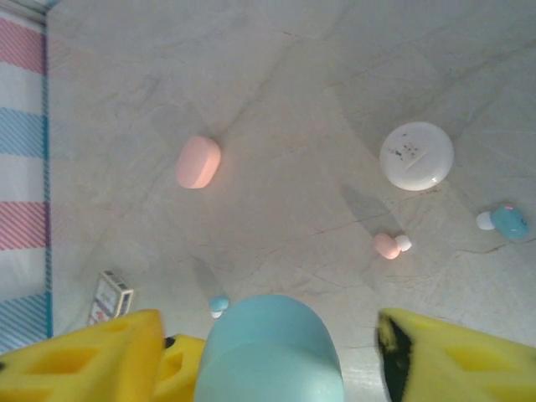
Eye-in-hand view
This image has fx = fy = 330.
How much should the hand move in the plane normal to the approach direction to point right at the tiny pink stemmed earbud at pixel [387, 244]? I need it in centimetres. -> Right: 9.1 centimetres / down: 6.7 centimetres.
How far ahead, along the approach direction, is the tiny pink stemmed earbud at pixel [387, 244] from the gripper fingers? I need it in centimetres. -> Approximately 14.2 centimetres.
